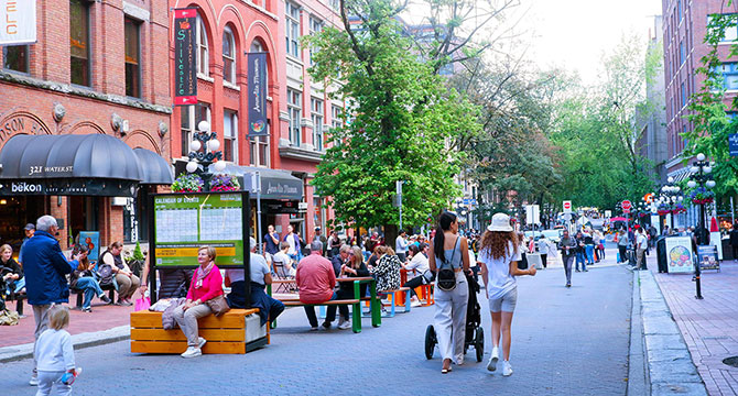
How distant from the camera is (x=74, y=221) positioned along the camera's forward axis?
23.8 m

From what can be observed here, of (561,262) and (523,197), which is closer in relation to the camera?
(561,262)

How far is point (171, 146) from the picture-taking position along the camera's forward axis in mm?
28203

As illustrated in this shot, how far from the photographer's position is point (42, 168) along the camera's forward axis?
2047 cm

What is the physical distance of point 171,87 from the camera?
92.8 feet

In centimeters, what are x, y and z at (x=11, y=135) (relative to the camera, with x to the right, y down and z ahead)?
(-913, -159, 2081)

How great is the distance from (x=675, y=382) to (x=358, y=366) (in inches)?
143

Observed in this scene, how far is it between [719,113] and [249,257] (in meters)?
21.8

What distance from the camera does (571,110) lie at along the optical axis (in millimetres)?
68000

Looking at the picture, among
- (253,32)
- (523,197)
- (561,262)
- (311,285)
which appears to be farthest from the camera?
(523,197)

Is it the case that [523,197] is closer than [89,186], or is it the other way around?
[89,186]

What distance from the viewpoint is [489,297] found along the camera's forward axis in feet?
30.5

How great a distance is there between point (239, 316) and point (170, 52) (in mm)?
18931

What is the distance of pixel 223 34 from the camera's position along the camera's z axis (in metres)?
32.4

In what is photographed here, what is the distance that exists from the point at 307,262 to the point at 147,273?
7314 millimetres

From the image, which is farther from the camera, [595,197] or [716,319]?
[595,197]

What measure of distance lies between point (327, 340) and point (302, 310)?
5.97 metres

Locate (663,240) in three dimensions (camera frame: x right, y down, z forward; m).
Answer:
(10.23, 1.47, 28.28)

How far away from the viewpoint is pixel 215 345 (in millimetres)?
11391

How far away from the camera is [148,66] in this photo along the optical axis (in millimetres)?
26875

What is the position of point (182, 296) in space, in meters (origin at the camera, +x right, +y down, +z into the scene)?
(-2.85, 1.50, 12.42)

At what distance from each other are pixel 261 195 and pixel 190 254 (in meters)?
19.5

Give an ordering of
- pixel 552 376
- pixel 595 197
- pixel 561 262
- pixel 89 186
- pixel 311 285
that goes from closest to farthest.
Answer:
pixel 552 376, pixel 311 285, pixel 89 186, pixel 561 262, pixel 595 197
